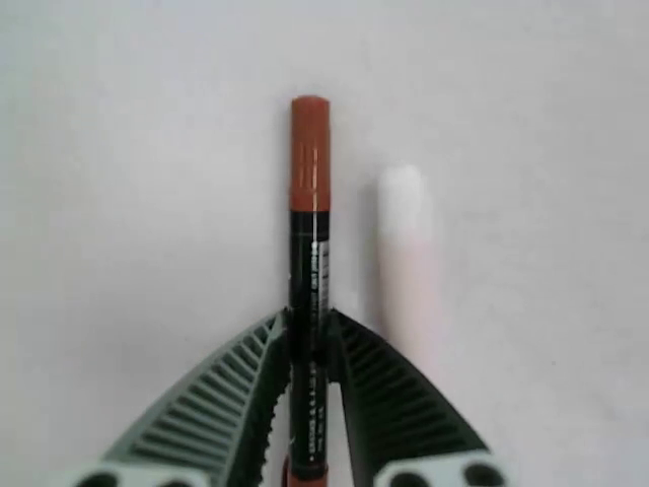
Please compute the straight-line distance between the point at column 223, row 342 and the white pen seen at column 403, row 232. roughly 6.7 centimeters
How much farther than the brown pen seen at column 308, row 152 is the point at column 223, row 342 from the camera? Looks like 2.3 centimeters.
Where along the depth axis is the white pen seen at column 403, row 232, counting from the camera? Maybe 13.1 centimeters.
Quick one: depth of the point at column 453, row 347? Roughly 14.2 centimeters from the viewpoint.
Which one's further back, the point at column 447, row 469 or the point at column 635, row 441? The point at column 635, row 441 is further.
Estimate how far the brown pen seen at column 308, row 152 lies from the point at column 101, row 226 in the physical scene. 6.9 centimeters or so.
Distance between the point at column 536, row 122 and the point at column 635, row 441 please approx 10.8 centimeters
